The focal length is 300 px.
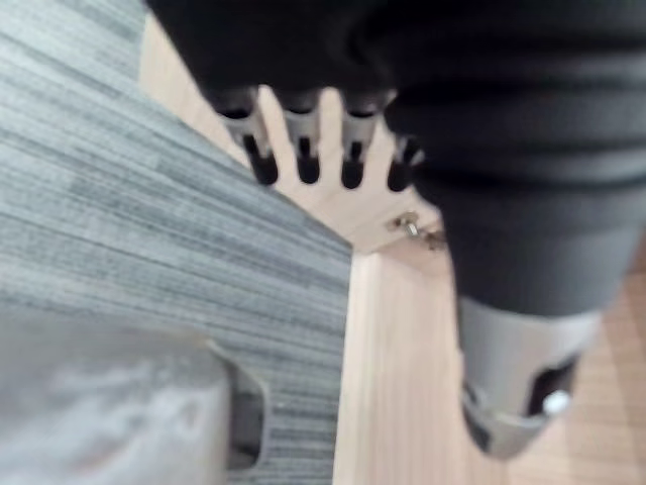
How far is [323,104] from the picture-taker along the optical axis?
1.114ft

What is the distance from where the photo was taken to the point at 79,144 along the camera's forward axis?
38.8 cm

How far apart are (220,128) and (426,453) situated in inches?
21.76

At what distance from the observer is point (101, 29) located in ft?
1.493

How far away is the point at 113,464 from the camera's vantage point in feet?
0.190

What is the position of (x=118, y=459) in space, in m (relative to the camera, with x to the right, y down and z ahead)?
(-0.041, 0.040, 0.059)

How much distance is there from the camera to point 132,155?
16.60 inches

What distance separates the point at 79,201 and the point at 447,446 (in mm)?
624

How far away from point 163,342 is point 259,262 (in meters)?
0.398

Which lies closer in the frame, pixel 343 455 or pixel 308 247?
pixel 343 455

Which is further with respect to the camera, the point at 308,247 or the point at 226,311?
the point at 308,247

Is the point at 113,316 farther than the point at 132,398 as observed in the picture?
Yes

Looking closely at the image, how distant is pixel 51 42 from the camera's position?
408mm

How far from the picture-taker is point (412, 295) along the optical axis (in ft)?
1.805

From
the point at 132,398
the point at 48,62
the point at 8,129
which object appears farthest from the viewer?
the point at 48,62

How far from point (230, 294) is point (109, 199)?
193 millimetres

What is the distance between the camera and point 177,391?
71 millimetres

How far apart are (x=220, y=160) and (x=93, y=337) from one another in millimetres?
466

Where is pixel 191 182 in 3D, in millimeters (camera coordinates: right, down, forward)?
(-207, -101, 455)

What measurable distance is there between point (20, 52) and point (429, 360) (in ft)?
2.407

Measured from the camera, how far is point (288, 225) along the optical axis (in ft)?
1.736

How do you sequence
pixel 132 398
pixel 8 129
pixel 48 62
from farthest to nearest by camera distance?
1. pixel 48 62
2. pixel 8 129
3. pixel 132 398

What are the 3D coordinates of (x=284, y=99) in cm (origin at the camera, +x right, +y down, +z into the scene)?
(-1.4, -4.7, 9.5)
